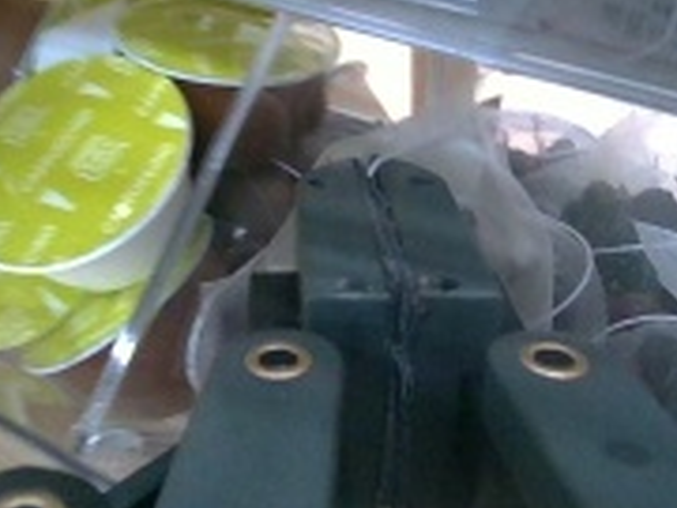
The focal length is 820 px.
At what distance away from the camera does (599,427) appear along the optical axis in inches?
2.57

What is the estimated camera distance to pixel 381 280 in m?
0.085

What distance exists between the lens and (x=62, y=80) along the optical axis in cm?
17.5

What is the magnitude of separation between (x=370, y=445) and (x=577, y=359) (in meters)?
0.023

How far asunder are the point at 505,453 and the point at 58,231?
11.1cm

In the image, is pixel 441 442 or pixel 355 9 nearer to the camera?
pixel 441 442

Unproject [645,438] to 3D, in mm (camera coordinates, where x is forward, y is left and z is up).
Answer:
(64, -23, -14)

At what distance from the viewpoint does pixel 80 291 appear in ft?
0.601

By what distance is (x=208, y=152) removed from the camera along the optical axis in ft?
0.528

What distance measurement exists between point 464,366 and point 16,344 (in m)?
0.127

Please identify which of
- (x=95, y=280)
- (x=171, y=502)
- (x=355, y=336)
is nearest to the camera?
(x=171, y=502)

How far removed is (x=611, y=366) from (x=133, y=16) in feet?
0.491

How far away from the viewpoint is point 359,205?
0.107 meters

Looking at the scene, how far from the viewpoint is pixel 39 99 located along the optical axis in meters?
0.173

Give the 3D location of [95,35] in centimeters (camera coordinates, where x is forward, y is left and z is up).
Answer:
(19.3, 5.9, 5.3)

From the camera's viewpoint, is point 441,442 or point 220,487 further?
point 441,442

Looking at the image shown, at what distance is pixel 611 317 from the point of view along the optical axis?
0.149 meters

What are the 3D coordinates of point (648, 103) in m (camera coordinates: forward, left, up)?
(0.117, -0.044, 0.022)

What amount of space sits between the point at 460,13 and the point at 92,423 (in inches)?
3.74

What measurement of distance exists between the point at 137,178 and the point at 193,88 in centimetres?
2.5

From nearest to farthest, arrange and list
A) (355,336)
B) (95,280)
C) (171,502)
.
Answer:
(171,502)
(355,336)
(95,280)

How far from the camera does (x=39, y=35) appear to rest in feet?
0.674

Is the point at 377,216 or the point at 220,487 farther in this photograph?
the point at 377,216
